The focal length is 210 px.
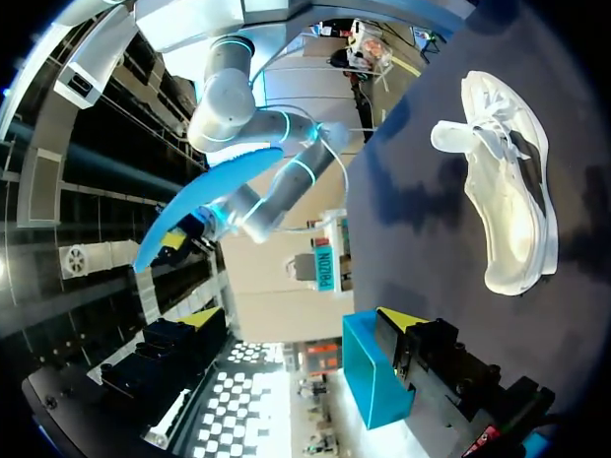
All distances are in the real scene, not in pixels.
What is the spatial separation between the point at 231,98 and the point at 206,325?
0.422 m

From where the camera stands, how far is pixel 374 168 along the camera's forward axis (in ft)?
2.200

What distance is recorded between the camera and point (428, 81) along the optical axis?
0.974ft

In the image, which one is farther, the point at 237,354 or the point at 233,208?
the point at 237,354

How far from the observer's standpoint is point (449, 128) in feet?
0.444

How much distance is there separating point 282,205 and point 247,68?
1.242 feet

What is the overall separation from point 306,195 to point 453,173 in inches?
76.47

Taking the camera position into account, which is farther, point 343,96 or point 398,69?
point 343,96

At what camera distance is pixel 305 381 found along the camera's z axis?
559.9 centimetres

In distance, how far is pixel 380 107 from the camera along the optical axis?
1856mm

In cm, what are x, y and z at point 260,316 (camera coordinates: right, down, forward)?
(-59.2, 116.5, 255.3)

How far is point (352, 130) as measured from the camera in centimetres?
213.9

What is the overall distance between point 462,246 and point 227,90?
554mm

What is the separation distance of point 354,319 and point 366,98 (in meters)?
2.440

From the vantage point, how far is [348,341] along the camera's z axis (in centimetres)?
75.8

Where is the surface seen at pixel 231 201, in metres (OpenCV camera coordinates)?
(-0.185, -0.069, 0.495)

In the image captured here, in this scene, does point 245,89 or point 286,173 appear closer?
point 245,89

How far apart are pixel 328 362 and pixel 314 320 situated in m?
2.076

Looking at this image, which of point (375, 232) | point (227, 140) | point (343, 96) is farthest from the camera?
point (343, 96)

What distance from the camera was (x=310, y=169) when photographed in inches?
21.99

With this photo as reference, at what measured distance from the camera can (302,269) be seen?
1.922 m

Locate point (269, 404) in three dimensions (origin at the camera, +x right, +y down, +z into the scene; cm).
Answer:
(-118.1, 594.4, 513.1)

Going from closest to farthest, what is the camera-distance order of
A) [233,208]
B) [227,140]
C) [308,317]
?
[227,140]
[233,208]
[308,317]
